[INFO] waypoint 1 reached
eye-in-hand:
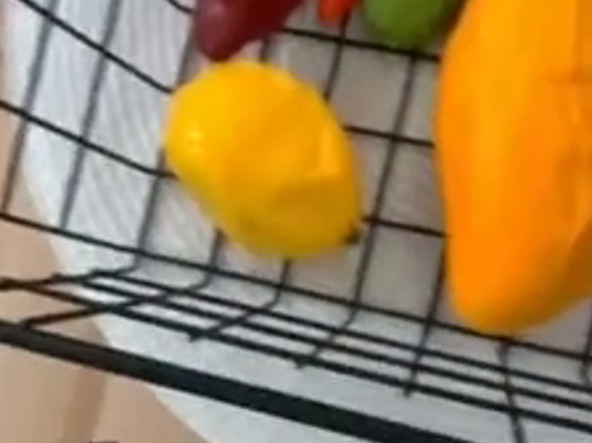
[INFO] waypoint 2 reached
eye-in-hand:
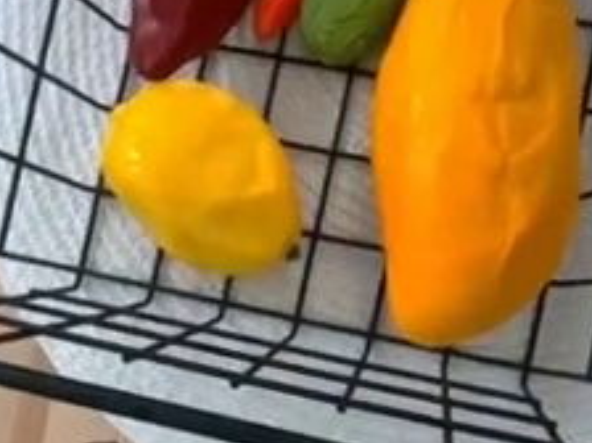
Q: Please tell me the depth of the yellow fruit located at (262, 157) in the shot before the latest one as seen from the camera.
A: Roughly 0.249 meters
